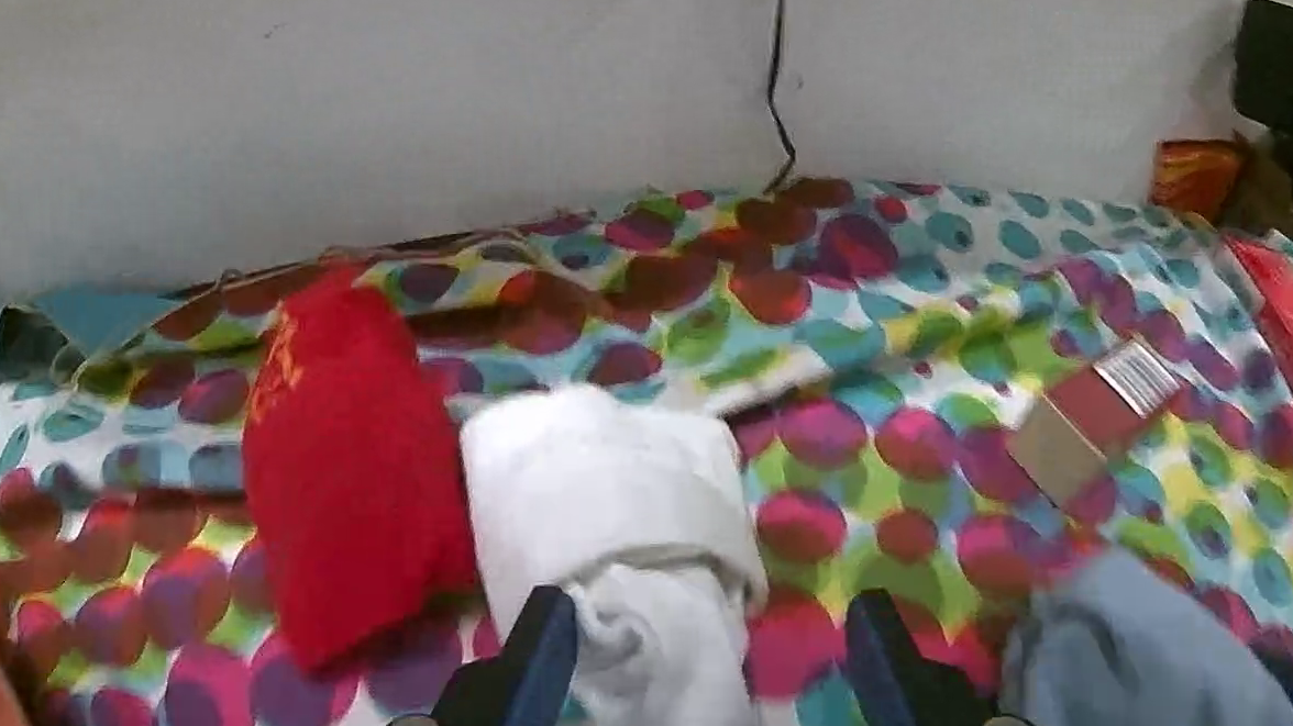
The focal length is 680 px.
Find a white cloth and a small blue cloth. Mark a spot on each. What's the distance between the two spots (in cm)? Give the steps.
White cloth: pixel (612, 503), depth ≈ 12.8 cm
Small blue cloth: pixel (1119, 667), depth ≈ 11.5 cm
Gap in the image plane ≈ 11.0 cm
Depth gap = 12.8 - 11.5 = 1.3 cm
Total distance = √(gap in the image plane² + depth gap²) = √(11.0² + 1.3²) = 11.1 cm
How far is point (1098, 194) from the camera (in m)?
0.325
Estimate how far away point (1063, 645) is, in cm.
12.6
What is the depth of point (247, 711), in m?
0.128
